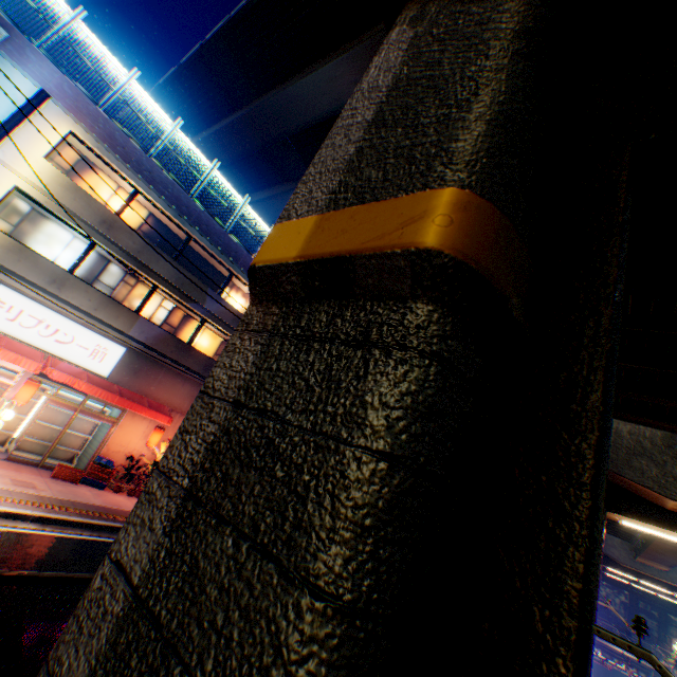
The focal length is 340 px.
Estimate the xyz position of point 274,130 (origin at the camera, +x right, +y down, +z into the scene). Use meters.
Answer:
(-4.76, -15.47, 25.19)

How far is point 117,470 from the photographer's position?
47.4 ft

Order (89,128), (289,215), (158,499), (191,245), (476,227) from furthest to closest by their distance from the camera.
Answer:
1. (191,245)
2. (89,128)
3. (289,215)
4. (158,499)
5. (476,227)

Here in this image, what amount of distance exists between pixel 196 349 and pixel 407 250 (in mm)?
17337

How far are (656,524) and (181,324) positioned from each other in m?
20.4

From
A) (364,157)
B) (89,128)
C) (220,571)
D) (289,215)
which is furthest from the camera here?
(89,128)

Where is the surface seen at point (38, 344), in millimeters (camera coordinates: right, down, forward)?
(-11123, 216, 12555)

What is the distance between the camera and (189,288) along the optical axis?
16516 millimetres

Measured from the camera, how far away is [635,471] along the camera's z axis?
1062cm

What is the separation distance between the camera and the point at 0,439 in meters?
13.1

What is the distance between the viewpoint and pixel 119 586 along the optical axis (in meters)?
1.38

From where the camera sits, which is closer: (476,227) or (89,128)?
(476,227)

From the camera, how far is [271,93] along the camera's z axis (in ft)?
77.6

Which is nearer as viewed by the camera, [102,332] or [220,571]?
[220,571]

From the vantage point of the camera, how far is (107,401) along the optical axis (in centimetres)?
1434

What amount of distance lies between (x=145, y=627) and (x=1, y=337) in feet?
48.5

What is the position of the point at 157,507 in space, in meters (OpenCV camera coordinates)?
(-0.81, 0.75, 1.51)

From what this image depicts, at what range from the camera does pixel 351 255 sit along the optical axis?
1.52 metres

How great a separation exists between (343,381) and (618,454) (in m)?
13.8

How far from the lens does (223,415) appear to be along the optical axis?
1596 millimetres

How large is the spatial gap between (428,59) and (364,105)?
0.47 m

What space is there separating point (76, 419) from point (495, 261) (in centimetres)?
1870

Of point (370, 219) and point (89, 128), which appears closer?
point (370, 219)
